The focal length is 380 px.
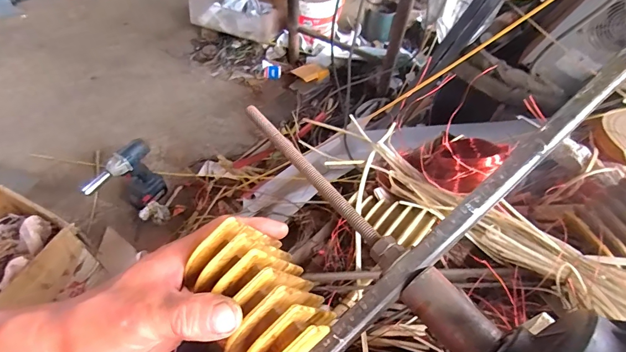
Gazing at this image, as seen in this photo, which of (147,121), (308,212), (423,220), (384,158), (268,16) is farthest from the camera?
(268,16)

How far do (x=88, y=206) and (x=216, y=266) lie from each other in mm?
1239

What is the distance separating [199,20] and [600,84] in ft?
5.814

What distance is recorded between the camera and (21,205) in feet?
2.977

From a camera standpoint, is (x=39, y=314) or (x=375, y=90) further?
(x=375, y=90)

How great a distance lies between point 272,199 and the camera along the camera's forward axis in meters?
1.208

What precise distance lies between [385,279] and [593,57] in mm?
876

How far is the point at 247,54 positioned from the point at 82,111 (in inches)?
28.09

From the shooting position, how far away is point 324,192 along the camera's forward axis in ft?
0.861

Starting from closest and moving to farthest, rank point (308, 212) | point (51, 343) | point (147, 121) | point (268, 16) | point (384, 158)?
1. point (51, 343)
2. point (384, 158)
3. point (308, 212)
4. point (147, 121)
5. point (268, 16)

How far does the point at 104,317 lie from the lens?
211mm

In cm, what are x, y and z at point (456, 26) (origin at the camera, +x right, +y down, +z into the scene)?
(38.7, -40.2, 102.0)

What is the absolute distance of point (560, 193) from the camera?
0.580m

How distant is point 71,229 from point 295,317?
0.807 meters

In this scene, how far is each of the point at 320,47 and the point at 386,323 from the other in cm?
139.3

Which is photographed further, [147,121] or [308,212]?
[147,121]

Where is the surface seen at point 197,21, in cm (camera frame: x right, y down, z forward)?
(-52.3, -69.9, 171.9)

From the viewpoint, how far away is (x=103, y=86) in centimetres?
162.5

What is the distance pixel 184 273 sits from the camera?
0.238 m

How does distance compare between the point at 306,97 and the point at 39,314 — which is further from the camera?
the point at 306,97

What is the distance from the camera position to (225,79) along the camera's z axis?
5.341 ft

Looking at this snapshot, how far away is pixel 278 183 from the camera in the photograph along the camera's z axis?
4.055 feet

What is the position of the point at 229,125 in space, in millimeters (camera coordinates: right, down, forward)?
(-340, -207, 1545)
